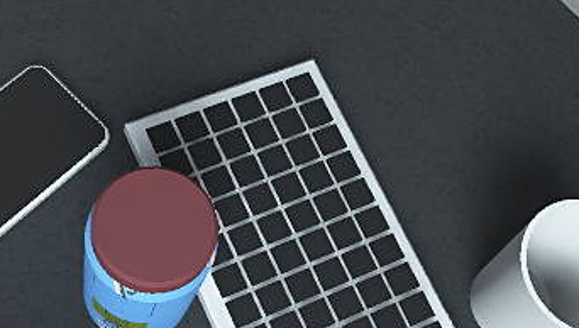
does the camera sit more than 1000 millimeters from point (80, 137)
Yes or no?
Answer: No.
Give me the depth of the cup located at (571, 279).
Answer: Its depth is about 511 millimeters.
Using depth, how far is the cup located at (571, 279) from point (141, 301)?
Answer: My estimate is 274 millimeters.
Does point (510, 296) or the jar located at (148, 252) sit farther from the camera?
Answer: Point (510, 296) is the more distant one.
